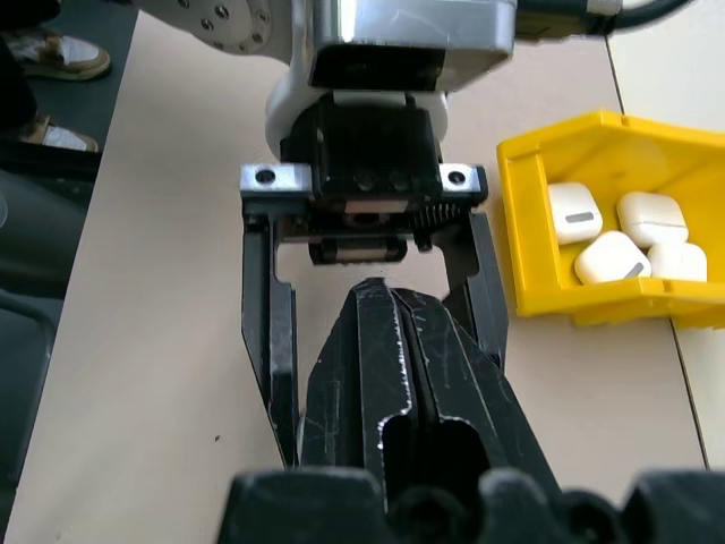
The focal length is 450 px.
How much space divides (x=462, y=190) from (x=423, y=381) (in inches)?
3.29

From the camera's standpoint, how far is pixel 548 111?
0.350 m

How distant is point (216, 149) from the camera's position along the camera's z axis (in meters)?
0.266

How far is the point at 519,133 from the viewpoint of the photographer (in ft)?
1.092

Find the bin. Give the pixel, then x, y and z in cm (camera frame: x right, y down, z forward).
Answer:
(534, 228), at (10.4, -2.5, 26.3)

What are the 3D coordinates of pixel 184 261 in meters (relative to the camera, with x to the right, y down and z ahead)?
(-0.094, -0.005, 0.238)

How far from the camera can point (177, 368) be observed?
22.0 cm

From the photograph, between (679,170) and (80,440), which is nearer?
(80,440)

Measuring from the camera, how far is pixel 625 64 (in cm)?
40.1

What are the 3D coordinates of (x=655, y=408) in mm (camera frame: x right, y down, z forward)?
(192, 90, 285)

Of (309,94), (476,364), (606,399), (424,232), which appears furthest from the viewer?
(606,399)

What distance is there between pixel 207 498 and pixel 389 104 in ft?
0.620

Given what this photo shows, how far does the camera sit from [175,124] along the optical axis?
264mm

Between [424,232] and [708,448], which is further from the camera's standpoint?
[708,448]

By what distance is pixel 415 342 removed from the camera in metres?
0.071

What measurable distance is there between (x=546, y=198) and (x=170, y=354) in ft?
0.741

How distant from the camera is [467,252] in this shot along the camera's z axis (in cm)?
14.6

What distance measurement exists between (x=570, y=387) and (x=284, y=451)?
8.82 inches
